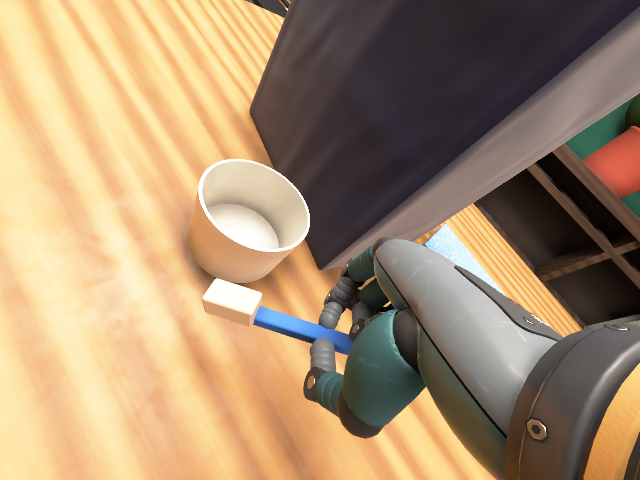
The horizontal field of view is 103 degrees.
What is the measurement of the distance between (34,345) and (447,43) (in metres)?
0.381

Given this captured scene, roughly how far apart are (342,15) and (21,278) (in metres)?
0.382

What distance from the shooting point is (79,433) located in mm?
164

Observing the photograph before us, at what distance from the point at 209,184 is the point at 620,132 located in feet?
5.724

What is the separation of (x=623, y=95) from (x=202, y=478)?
472mm

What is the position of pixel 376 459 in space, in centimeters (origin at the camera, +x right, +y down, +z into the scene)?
(5.7, 22.2, 25.7)

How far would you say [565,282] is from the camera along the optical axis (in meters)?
1.300

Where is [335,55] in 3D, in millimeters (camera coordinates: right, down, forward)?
(18, -210, 288)

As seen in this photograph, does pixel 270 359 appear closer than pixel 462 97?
No

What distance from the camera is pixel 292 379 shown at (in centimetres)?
25.4

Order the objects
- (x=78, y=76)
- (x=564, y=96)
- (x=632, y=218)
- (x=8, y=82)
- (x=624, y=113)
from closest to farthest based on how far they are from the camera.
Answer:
1. (x=564, y=96)
2. (x=8, y=82)
3. (x=78, y=76)
4. (x=632, y=218)
5. (x=624, y=113)

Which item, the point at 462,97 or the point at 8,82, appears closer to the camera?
the point at 462,97

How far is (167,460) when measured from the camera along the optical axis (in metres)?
0.179

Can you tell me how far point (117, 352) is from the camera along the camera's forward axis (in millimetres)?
195

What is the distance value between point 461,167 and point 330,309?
0.163 m

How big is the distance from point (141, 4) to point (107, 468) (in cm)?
66.4

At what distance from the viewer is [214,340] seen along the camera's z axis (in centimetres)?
23.4

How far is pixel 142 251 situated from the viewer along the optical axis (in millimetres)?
241

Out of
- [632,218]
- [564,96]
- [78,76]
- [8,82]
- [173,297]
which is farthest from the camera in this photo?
[632,218]

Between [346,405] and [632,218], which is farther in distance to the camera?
[632,218]

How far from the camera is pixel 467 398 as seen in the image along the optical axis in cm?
6.5

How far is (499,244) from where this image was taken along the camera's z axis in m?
0.823

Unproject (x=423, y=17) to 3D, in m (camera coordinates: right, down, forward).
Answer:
(0.090, -0.193, 0.220)
